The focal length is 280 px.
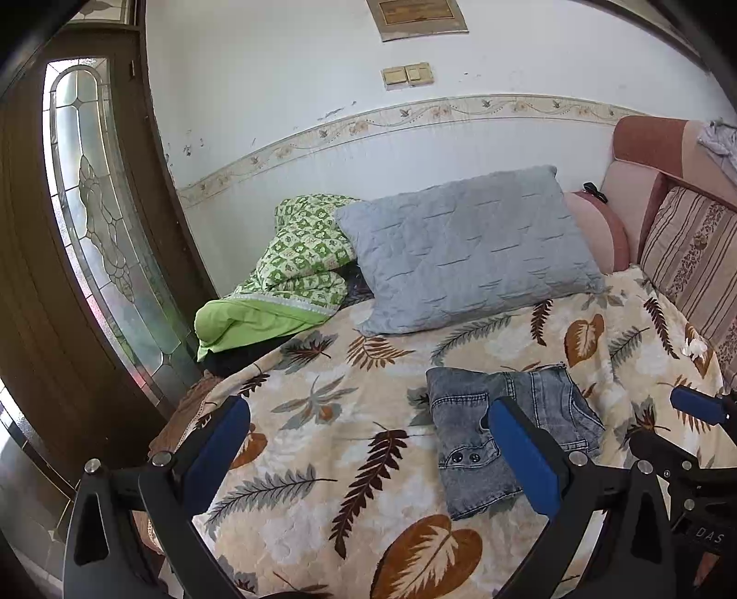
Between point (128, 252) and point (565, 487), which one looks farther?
point (128, 252)

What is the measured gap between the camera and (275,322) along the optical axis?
0.681 metres

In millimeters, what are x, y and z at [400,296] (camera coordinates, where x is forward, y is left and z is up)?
(641, -77, 47)

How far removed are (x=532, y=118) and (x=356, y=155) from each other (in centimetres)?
67.5

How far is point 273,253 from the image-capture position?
0.742 metres

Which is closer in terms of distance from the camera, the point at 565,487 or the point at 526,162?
the point at 565,487

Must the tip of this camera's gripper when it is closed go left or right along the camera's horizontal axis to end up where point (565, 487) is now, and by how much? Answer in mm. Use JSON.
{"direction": "right", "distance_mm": 56}

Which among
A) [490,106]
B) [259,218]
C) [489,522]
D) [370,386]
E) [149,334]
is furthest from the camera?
[259,218]

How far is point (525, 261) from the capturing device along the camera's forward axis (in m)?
0.584

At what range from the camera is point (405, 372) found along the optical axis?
54.5 cm

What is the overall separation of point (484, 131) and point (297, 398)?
3.294 feet

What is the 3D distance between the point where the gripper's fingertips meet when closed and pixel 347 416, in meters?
0.368

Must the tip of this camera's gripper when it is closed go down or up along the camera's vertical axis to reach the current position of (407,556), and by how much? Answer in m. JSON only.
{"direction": "down", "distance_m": 0.254}

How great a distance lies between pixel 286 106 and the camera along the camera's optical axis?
2.635ft

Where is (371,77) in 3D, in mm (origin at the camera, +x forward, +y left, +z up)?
(723, -16, 831)

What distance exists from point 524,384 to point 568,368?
0.152m

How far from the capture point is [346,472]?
0.372m

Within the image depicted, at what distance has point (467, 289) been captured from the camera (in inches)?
23.72

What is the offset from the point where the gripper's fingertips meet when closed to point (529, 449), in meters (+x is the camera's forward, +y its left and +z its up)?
(-0.056, -0.053, -0.009)

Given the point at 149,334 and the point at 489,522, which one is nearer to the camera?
the point at 489,522

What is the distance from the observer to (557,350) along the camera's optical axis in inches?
18.72

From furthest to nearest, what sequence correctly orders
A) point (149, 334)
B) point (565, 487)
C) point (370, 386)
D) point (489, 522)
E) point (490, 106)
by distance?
point (149, 334), point (490, 106), point (370, 386), point (489, 522), point (565, 487)

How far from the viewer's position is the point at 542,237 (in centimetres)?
58.1

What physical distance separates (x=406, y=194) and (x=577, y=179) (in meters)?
0.744

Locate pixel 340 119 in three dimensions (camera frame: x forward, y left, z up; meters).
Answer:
(0.819, 0.095, 0.697)

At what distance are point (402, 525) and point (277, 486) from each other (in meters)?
0.201

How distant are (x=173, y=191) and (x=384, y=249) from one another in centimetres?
95.9
